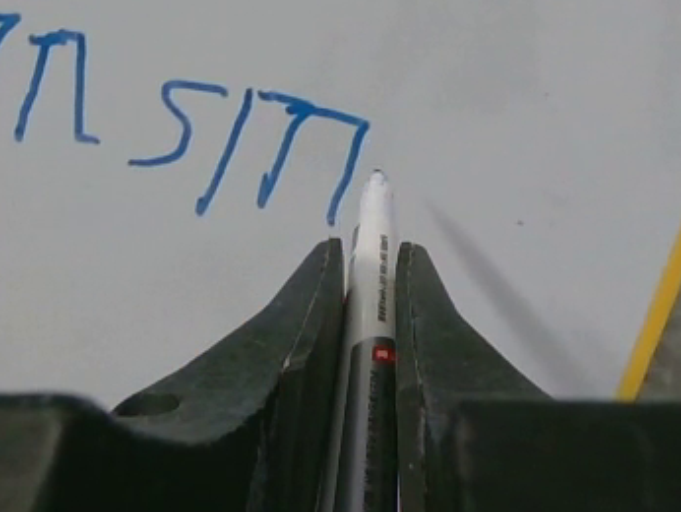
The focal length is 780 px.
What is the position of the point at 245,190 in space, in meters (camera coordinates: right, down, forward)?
(-0.029, -0.020, 0.238)

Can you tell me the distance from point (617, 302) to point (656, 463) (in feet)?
0.697

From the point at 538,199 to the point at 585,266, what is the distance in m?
0.026

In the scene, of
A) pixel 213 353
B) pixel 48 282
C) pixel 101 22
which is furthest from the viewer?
pixel 48 282

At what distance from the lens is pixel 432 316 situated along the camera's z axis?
0.109m

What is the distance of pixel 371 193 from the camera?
185 millimetres

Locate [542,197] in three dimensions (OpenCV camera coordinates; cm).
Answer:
(5.9, -1.7, 22.3)

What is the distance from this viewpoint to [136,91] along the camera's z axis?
228mm

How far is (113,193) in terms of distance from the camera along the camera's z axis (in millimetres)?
245

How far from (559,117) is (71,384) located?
190 mm

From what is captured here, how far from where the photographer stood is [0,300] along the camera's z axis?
27.3cm

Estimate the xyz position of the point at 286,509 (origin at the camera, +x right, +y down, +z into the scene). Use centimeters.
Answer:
(-0.5, 2.5, 8.2)

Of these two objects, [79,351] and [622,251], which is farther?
[79,351]

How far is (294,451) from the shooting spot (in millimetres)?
85

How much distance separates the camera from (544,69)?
20.6 centimetres

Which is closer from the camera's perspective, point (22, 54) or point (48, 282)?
point (22, 54)

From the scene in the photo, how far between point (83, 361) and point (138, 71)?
0.354 ft

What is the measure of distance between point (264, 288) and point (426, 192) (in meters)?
0.062

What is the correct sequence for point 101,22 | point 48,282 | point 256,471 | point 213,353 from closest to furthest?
point 256,471 → point 213,353 → point 101,22 → point 48,282

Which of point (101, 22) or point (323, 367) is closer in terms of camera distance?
point (323, 367)

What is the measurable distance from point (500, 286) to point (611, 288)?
0.033 meters

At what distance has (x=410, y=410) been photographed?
0.262 feet

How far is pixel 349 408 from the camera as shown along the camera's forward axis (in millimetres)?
111
